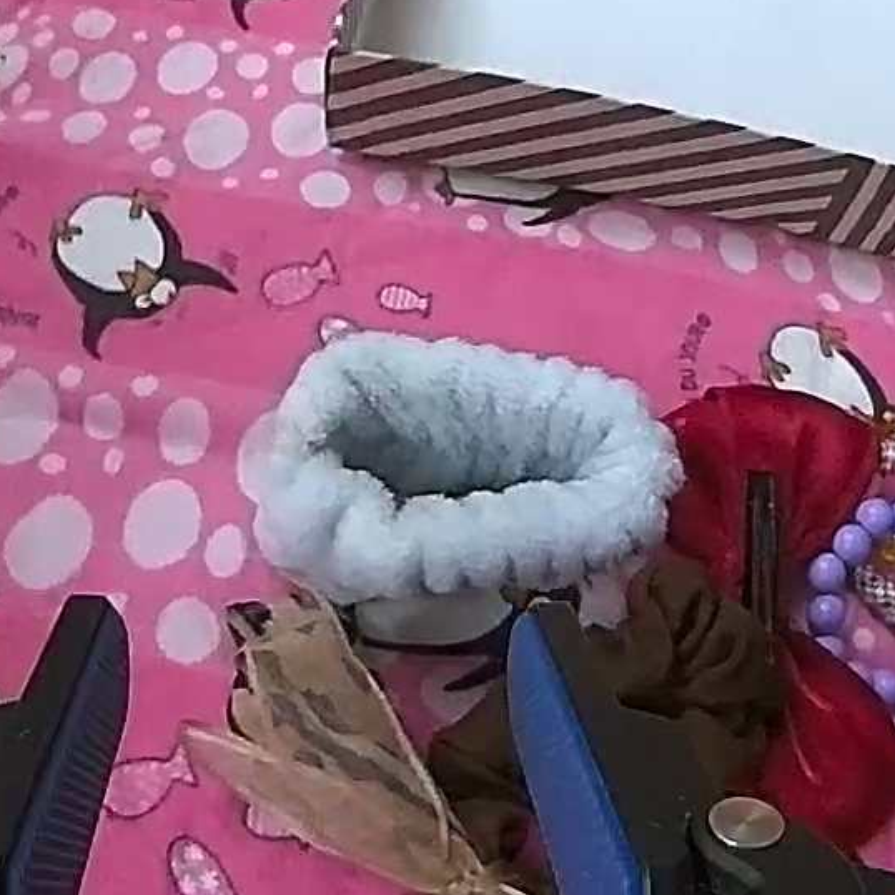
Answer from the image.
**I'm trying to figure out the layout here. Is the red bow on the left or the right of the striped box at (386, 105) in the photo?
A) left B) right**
B

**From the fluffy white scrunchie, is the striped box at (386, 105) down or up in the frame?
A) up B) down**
A

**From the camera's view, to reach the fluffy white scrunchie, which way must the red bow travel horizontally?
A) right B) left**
B

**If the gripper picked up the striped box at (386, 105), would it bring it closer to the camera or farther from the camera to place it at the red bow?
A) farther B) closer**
B

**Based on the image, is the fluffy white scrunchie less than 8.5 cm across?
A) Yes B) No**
A

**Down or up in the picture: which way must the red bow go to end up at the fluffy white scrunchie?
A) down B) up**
B

